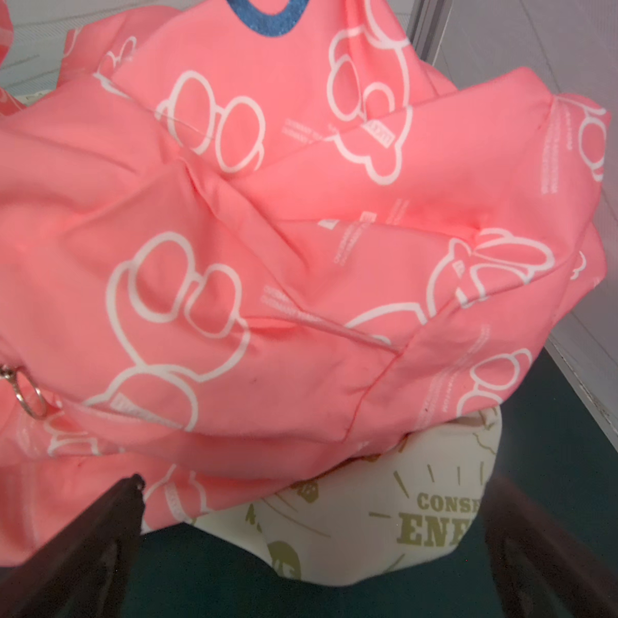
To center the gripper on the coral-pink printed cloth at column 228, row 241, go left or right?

left

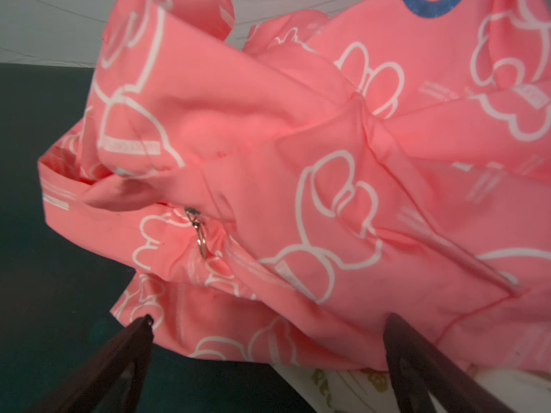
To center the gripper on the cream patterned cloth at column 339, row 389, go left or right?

right

